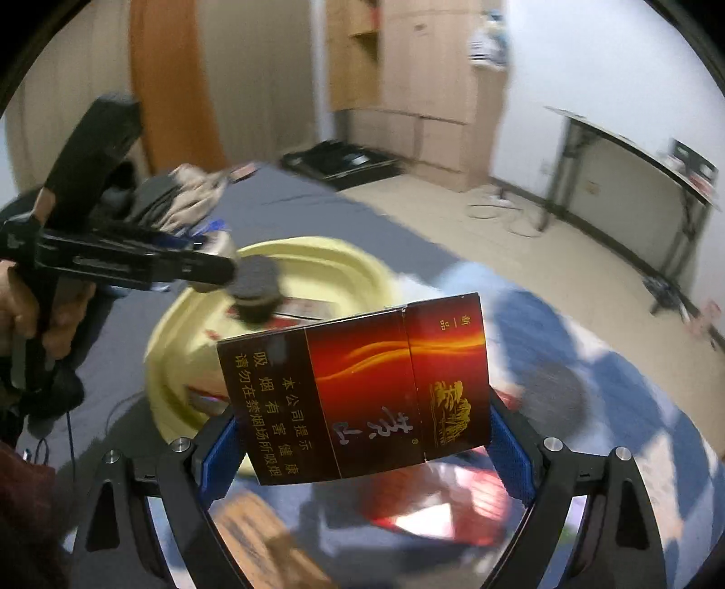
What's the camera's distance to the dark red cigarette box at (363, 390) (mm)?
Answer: 85 mm
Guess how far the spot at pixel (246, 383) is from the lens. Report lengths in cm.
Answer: 8.4 cm
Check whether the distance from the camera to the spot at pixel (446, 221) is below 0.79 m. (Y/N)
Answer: N
